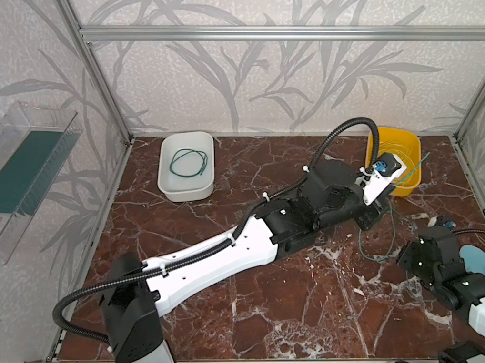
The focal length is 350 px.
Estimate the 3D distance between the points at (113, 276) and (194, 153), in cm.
74.4
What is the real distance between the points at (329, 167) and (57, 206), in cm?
75.4
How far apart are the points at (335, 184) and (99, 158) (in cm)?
89.4
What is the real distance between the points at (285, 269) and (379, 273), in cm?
24.8
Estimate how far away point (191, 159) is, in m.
1.173
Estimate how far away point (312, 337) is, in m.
0.816
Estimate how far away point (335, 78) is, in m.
1.115
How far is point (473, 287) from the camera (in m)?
0.595
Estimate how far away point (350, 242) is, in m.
0.978
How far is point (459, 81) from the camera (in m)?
1.120
